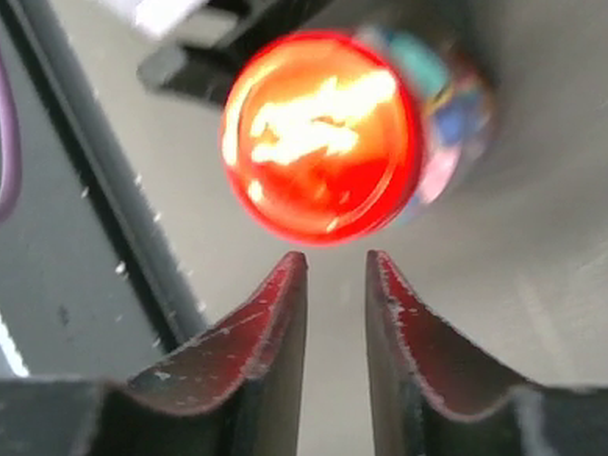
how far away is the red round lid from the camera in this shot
17.9 centimetres.
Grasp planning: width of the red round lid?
6.2 centimetres.
